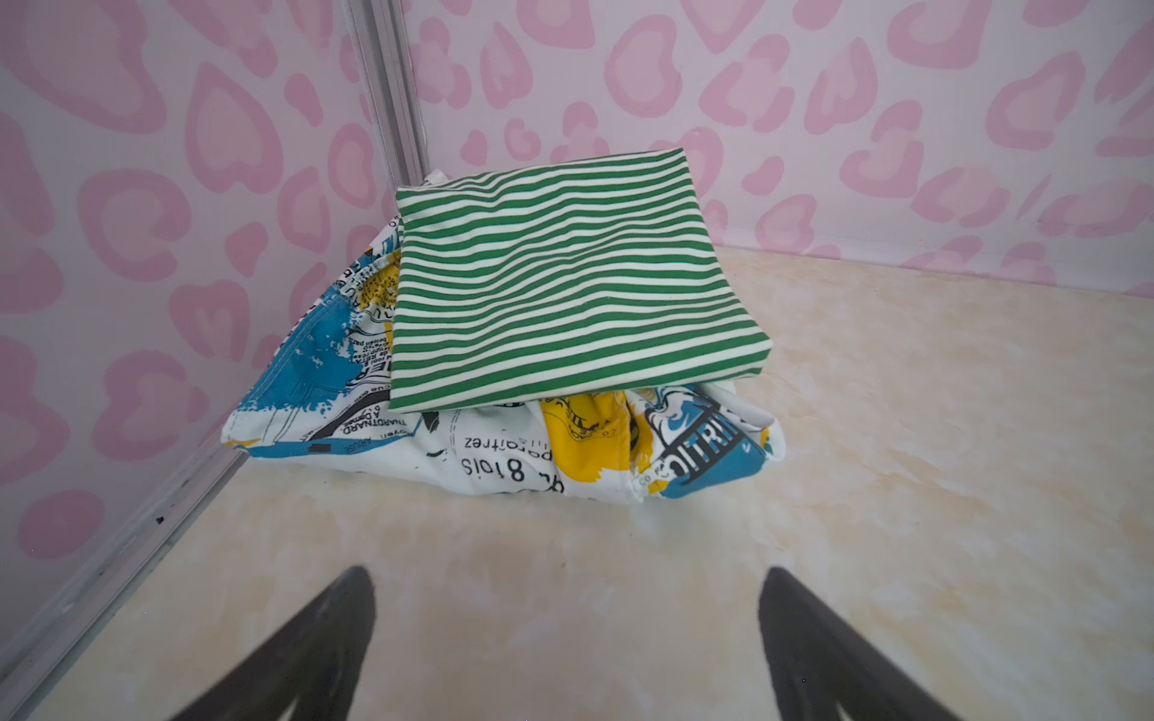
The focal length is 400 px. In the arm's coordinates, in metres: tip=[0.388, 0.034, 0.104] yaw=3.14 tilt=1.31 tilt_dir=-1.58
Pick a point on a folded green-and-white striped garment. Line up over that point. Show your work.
Folded green-and-white striped garment: at (574, 281)
Where the gripper would land: (555, 696)
Offset right in the image ≈ 0.010 m
Offset up in the image ≈ 0.171 m
Image right, in the arm's axes = (cos(yaw), sin(yaw)) = (cos(3.14), sin(3.14)) = (-1.000, 0.002)
Image up, in the arm's axes = (-sin(yaw), cos(yaw)) = (-0.002, -1.000)
Move = offset right × image right + offset up × image up = 0.010 × (-1.000, 0.002) + 0.171 × (-0.002, -1.000) = (-0.010, -0.171) m
Target = tip + move = (0.388, 0.034) + (-0.010, -0.171) = (0.378, -0.137) m
Distance to move = √((-0.010)² + (-0.171)²) = 0.171 m
Already lined up (within 0.02 m)? 0.171 ≥ 0.02, so no
